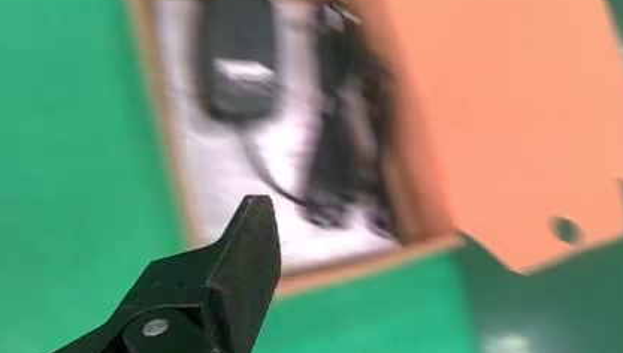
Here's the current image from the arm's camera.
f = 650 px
**Question:** What is the distance between the camera and pixel <239, 41>? Reply in plain English.
**Answer:** 19.6in from the camera.

**Question:** What is the distance between the camera and pixel <212, 168>? Reply in plain English.
**Answer:** 19.0in from the camera.

**Question:** What is the distance between the camera and the box @ <150, 78>? Reply in plain English.
**Answer:** 19.2in from the camera.

**Question:** What is the distance between the camera and pixel <338, 80>? Reply in plain English.
**Answer:** 21.3in from the camera.

